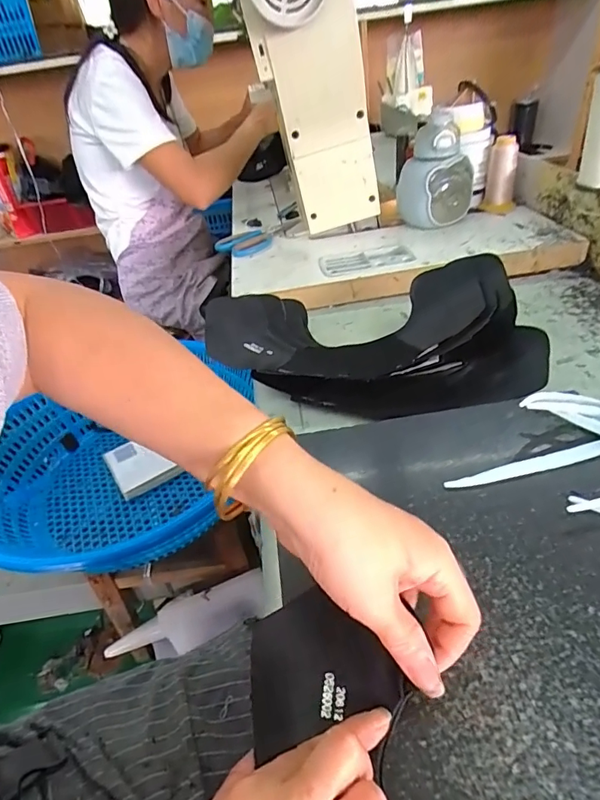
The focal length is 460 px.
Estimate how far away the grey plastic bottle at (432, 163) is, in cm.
78.3
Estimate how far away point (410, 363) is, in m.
0.460
